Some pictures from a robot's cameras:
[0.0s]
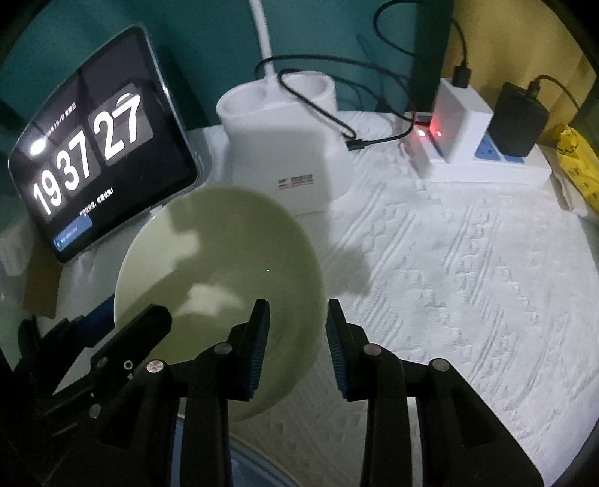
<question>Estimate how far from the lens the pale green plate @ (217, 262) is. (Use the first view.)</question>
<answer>The distance from the camera to the pale green plate @ (217, 262) is 15.0 cm.</answer>
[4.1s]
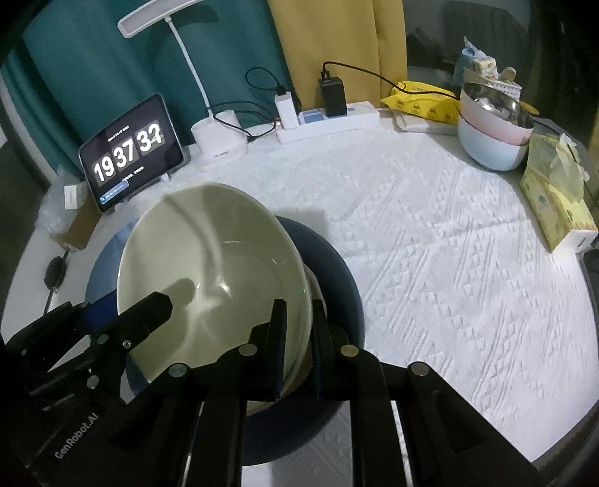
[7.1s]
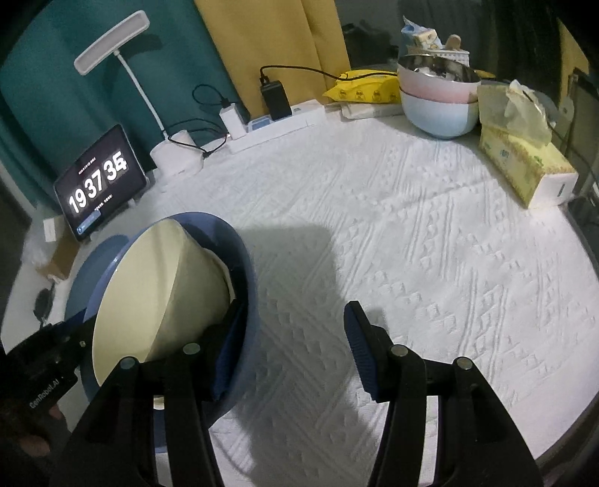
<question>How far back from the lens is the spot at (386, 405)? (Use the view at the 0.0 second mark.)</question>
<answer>Relative to the camera, the spot at (386, 405) sits at a depth of 5.0 cm.</answer>
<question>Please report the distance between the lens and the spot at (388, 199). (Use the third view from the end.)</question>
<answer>Relative to the camera, the spot at (388, 199) sits at a depth of 16.9 cm.</answer>
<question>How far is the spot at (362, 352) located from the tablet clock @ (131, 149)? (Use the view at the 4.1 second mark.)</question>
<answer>The distance from the spot at (362, 352) to the tablet clock @ (131, 149) is 52.1 cm.</answer>
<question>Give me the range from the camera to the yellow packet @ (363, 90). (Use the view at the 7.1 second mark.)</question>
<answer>The distance from the camera to the yellow packet @ (363, 90) is 30.7 cm.</answer>
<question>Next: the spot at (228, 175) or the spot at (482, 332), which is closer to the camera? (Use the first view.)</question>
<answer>In the depth comparison of the spot at (228, 175) and the spot at (482, 332), the closer one is the spot at (482, 332).</answer>
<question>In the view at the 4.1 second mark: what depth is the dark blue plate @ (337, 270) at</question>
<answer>The camera is separated from the dark blue plate @ (337, 270) by 12.6 cm.</answer>
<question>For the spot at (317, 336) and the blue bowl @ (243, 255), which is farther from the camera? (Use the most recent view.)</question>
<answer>Of the spot at (317, 336) and the blue bowl @ (243, 255), the more distant from the viewpoint is the spot at (317, 336).</answer>
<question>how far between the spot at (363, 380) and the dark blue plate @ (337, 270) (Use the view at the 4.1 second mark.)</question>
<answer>Between the spot at (363, 380) and the dark blue plate @ (337, 270), the distance is 6.9 cm.</answer>
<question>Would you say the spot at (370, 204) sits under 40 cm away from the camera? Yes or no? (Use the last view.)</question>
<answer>yes</answer>
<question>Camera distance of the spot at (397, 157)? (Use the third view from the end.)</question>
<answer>The camera is separated from the spot at (397, 157) by 18.3 cm.</answer>
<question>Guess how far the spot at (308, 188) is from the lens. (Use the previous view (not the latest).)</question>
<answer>Seen from the camera, the spot at (308, 188) lies at a depth of 29.2 cm.</answer>
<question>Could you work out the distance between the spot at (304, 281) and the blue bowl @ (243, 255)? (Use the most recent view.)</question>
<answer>Between the spot at (304, 281) and the blue bowl @ (243, 255), the distance is 8.2 cm.</answer>
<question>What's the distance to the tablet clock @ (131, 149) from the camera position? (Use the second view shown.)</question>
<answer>The scene depth at the tablet clock @ (131, 149) is 35.9 cm.</answer>
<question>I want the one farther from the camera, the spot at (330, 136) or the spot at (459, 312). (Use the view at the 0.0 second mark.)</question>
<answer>Depth comparison of the spot at (330, 136) and the spot at (459, 312): the farther is the spot at (330, 136).</answer>
